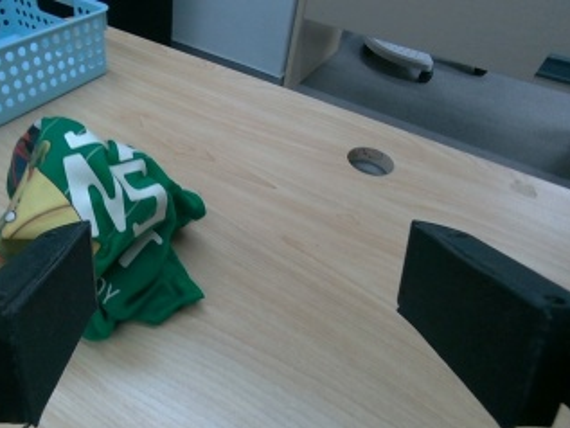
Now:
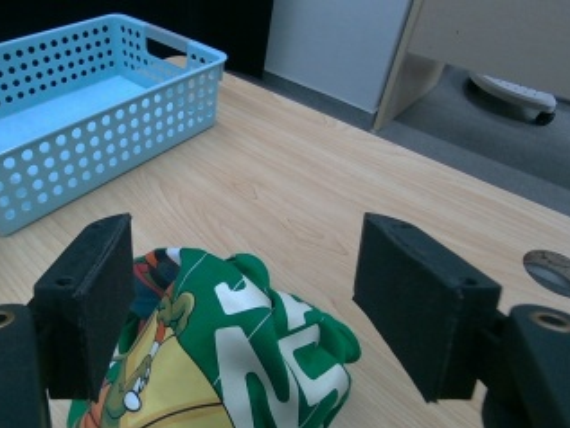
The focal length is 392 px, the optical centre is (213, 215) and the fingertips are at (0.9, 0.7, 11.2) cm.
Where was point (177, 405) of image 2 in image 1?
[39, 211]
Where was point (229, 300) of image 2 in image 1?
[73, 140]
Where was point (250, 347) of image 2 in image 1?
[88, 167]
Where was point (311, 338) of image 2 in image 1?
[138, 167]
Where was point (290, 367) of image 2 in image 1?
[118, 179]
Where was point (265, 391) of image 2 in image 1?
[101, 195]
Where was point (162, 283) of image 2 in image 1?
[34, 149]
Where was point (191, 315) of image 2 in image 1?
[48, 153]
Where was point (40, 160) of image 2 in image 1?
out of view
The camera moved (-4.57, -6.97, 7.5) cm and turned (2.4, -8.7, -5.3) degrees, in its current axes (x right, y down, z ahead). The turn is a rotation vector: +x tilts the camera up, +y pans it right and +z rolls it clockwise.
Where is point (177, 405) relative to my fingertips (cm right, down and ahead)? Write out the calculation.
In image 1: (39, 211)
Lens distortion: small
Without the rotation = (39, 211) rotated by (-2.4, 8.7, 5.3) degrees = (107, 215)
Parallax in y = 215 - 405 = -190 px
Pixels from centre = 215 - 215 = 0 px
Depth = (focal length · move down - pixels from centre · move ahead) / parallax = (392 · (-6.97) - 0 · 7.5) / (-190) = (-2732.24 - 0) / (-190) = -2732.24 / (-190) = 14.4 cm
Right of the camera = (x - centre x) · depth / focal length = (177 - 213) · 14.4 / 392 = -1.3 cm
Down from the camera = (y - centre y) · depth / focal length = (405 - 215) · 14.4 / 392 = 7.0 cm
From the fingertips = (right, down, depth) - fingertips = (-1.3, 7.0, 14.4) - (0.9, 0.7, 11.2) = (-2.2, 6.3, 3.2) cm
Would the fingertips close on that exact spot? no
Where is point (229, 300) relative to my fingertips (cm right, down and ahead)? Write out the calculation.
In image 1: (73, 140)
Lens distortion: small
Without the rotation = (73, 140) rotated by (-2.4, 8.7, 5.3) degrees = (144, 150)
Parallax in y = 150 - 300 = -150 px
Pixels from centre = 150 - 215 = -65 px
Depth = (focal length · move down - pixels from centre · move ahead) / parallax = (392 · (-6.97) - (-65) · 7.5) / (-150) = (-2732.24 - (-487.5)) / (-150) = -2244.74 / (-150) = 15.0 cm
Right of the camera = (x - centre x) · depth / focal length = (229 - 213) · 15.0 / 392 = 0.6 cm
Down from the camera = (y - centre y) · depth / focal length = (300 - 215) · 15.0 / 392 = 3.3 cm
From the fingertips = (right, down, depth) - fingertips = (0.6, 3.3, 15.0) - (0.9, 0.7, 11.2) = (-0.3, 2.6, 3.8) cm
Would the fingertips close on that exact spot? no
